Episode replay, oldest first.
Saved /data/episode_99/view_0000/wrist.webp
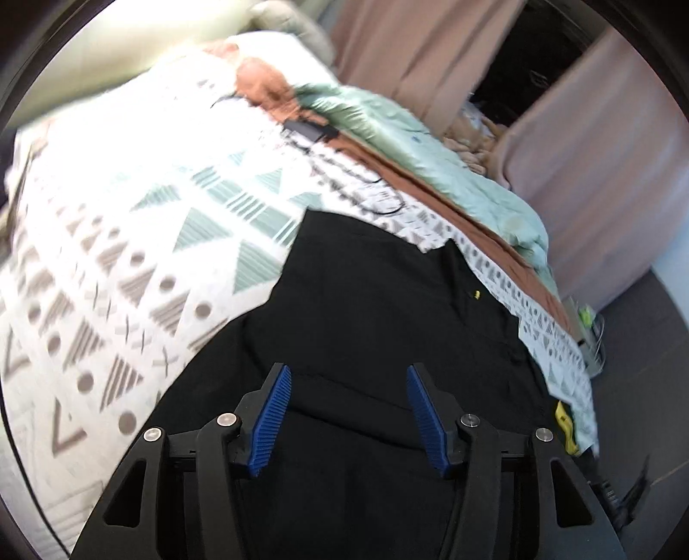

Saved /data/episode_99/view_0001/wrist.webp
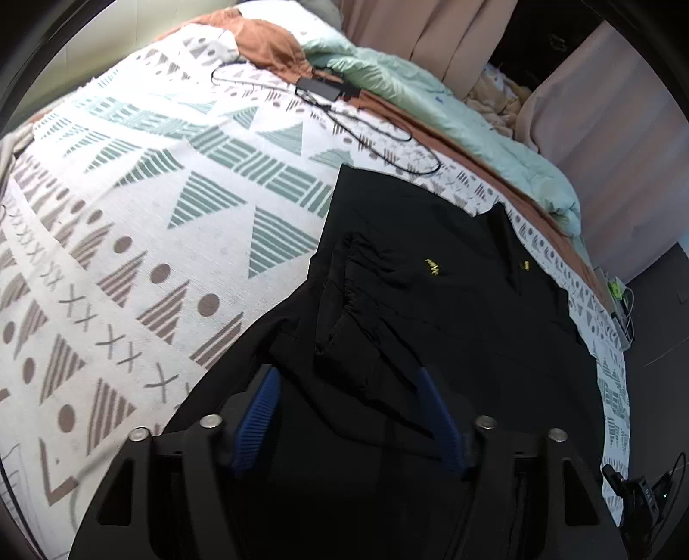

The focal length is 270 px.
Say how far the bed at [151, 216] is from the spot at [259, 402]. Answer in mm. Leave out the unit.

183

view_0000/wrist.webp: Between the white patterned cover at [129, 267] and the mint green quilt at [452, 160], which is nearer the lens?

white patterned cover

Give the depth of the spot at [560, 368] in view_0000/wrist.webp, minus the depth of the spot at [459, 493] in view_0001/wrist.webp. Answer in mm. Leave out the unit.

373

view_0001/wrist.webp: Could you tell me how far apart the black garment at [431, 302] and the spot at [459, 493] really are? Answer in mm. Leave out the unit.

154

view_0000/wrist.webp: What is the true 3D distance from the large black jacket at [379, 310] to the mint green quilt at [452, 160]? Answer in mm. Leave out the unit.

997

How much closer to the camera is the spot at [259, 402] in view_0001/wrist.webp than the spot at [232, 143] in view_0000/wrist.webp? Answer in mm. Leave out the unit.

285

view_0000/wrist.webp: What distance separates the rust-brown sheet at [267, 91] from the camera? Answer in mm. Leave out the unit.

518

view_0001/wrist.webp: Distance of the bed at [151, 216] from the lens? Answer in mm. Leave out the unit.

167

